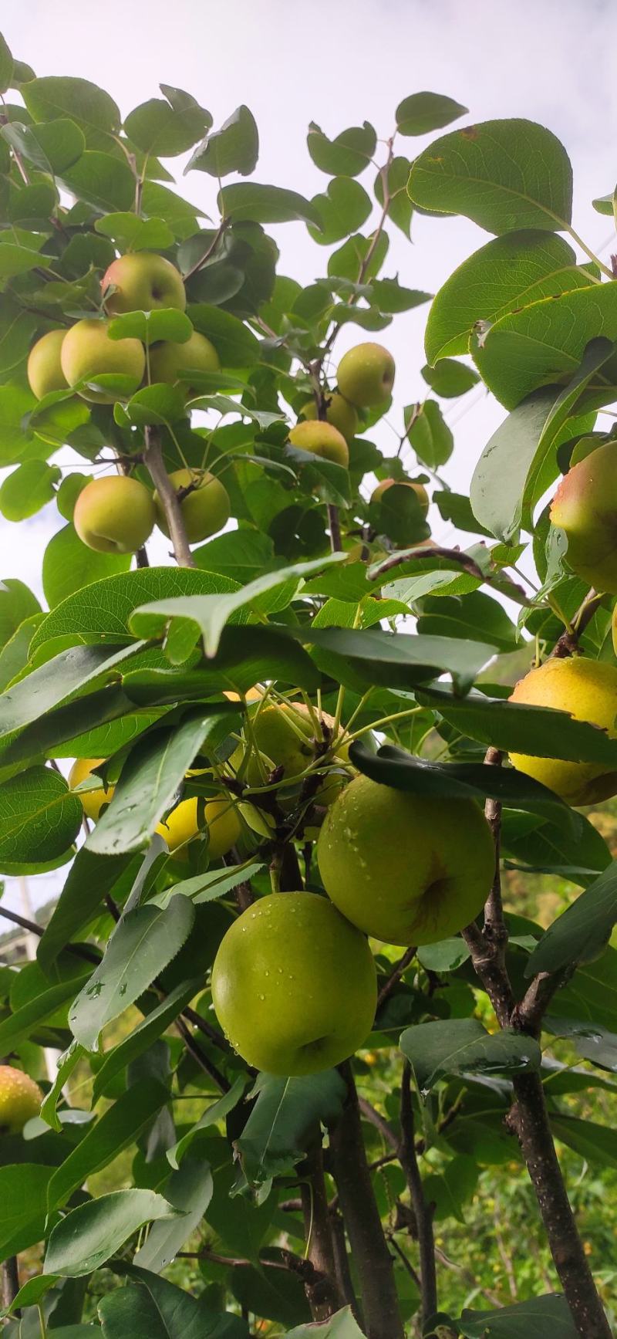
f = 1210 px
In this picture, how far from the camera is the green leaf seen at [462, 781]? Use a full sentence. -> The green leaf seen at [462, 781] has a depth from the camera of 45.8 cm.
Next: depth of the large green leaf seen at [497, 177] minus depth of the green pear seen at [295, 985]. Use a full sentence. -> From the viewpoint, the large green leaf seen at [497, 177] is farther than the green pear seen at [295, 985] by approximately 7.8 cm.
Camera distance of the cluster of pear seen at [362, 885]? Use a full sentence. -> The cluster of pear seen at [362, 885] lies at roughly 47.5 cm from the camera.
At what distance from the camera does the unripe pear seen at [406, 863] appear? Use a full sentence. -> The unripe pear seen at [406, 863] sits 46.4 cm from the camera.
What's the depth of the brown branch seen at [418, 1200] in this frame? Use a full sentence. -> The brown branch seen at [418, 1200] appears at a camera distance of 71.1 cm.
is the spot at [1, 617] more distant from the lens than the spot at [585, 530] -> yes
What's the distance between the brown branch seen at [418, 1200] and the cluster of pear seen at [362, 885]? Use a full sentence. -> The distance from the brown branch seen at [418, 1200] to the cluster of pear seen at [362, 885] is 33.1 cm.
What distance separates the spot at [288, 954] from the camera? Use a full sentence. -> The spot at [288, 954] is at a depth of 47.6 cm.
